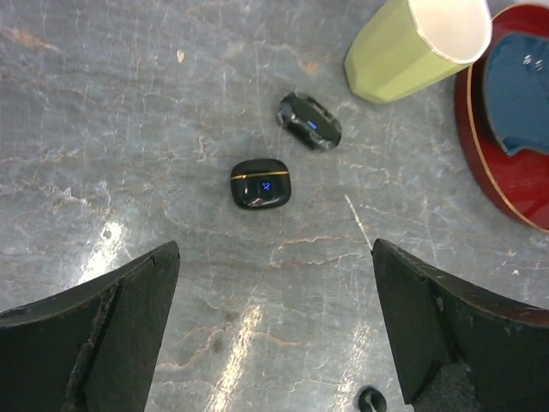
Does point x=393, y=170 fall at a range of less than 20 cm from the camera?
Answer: no
